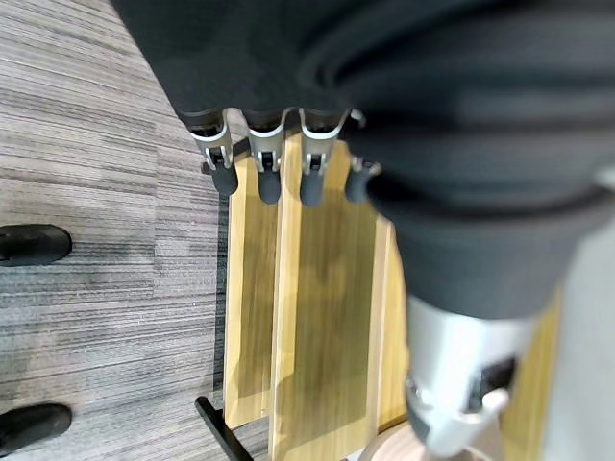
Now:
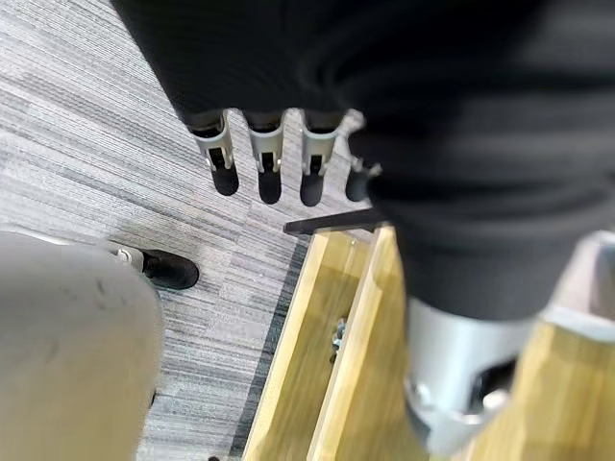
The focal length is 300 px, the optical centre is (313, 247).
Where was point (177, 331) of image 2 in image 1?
[123, 300]
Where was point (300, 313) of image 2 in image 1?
[239, 250]
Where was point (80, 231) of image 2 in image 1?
out of view
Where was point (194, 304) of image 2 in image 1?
[132, 270]
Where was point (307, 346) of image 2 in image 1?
[257, 277]
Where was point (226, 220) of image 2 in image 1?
[135, 174]
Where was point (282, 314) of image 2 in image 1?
[224, 255]
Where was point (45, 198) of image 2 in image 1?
out of view
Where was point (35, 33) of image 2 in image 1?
out of view
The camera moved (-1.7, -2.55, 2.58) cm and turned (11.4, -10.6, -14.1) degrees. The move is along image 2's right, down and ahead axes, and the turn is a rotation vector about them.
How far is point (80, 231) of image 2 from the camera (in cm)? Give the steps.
In image 1: out of view, so can't triangulate
Depth by eye ≈ 51.5 cm
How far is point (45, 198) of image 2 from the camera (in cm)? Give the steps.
In image 1: out of view, so can't triangulate
Depth by eye ≈ 49.3 cm
